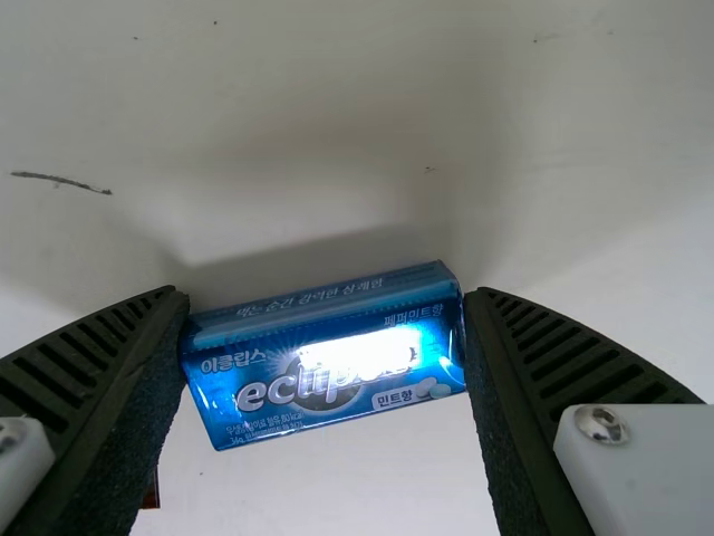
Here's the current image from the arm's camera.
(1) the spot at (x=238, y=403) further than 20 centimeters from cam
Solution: no
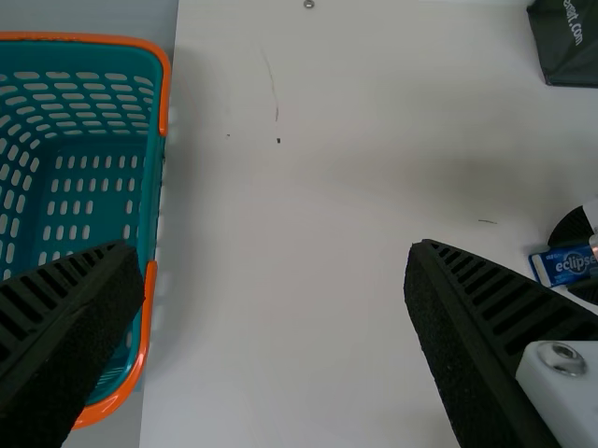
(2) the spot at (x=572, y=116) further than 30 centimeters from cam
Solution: yes
